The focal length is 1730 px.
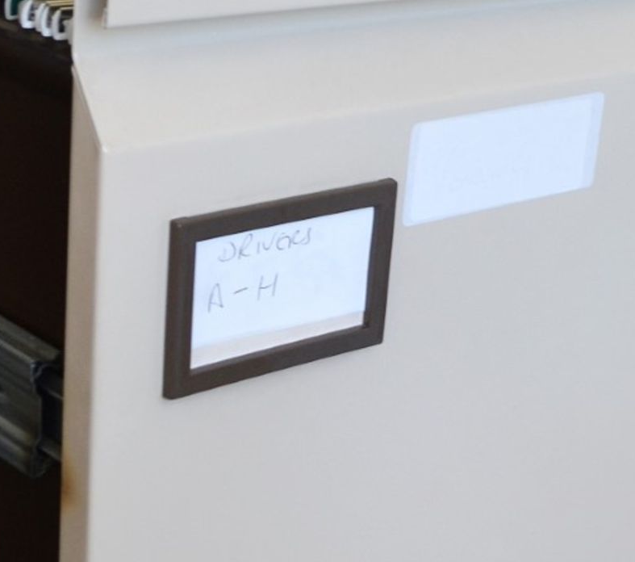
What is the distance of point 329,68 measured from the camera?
53cm

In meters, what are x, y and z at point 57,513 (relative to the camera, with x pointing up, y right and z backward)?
(-0.08, -0.08, -0.56)

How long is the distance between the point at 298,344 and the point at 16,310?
3.8 inches

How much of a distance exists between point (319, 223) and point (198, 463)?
0.27 feet

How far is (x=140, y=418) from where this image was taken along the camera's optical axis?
20.0 inches

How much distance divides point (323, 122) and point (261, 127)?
0.08 feet

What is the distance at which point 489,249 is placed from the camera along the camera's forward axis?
22.9 inches

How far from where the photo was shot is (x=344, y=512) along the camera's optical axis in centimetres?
59

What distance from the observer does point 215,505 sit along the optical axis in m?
0.54

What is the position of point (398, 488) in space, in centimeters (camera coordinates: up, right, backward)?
(-7, 3, -60)

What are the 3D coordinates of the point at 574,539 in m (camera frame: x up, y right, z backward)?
(-0.10, 0.10, -0.68)

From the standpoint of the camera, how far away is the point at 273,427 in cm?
55

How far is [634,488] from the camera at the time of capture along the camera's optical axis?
2.28 feet

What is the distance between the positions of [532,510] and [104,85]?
266 millimetres

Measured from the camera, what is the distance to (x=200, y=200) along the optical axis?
50 cm

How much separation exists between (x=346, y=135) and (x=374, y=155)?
0.01 m

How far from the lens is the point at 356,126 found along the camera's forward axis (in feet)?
1.74

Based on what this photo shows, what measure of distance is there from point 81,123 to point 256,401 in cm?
11
